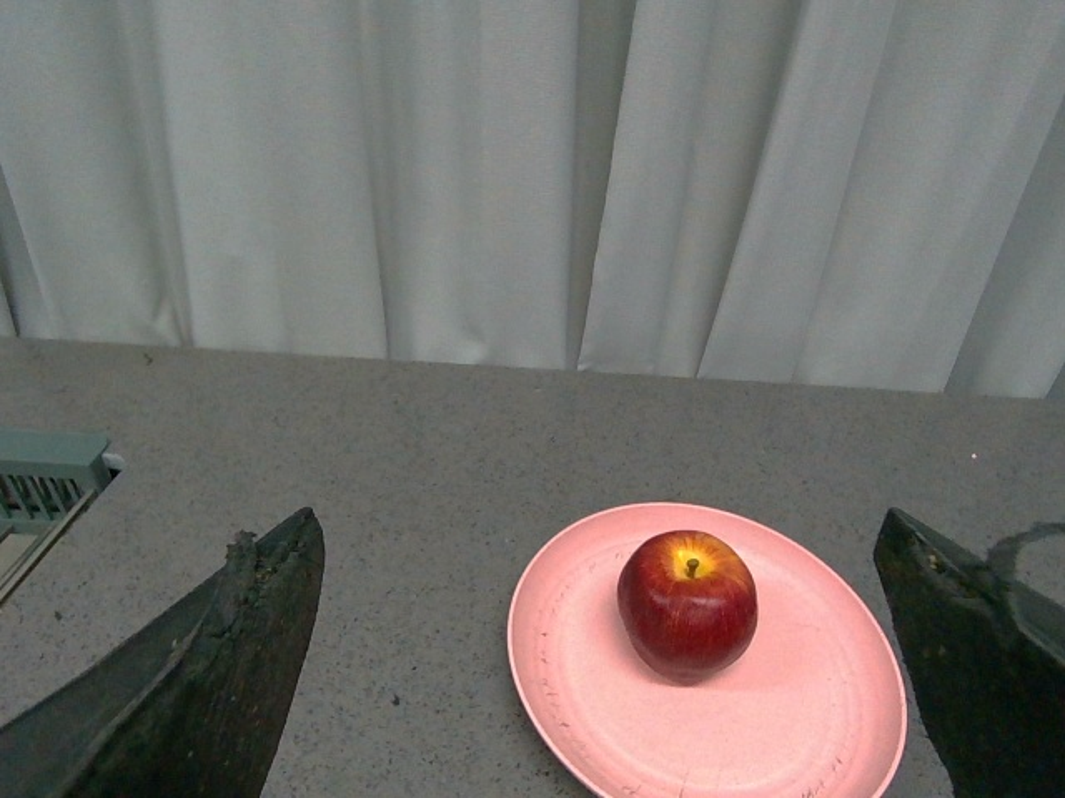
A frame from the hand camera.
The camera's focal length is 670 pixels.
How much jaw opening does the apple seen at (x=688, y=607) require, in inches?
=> 3.0
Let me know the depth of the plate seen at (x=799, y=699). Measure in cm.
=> 38.2
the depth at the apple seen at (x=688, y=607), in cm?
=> 35.2
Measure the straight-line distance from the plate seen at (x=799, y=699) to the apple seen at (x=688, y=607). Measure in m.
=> 0.100
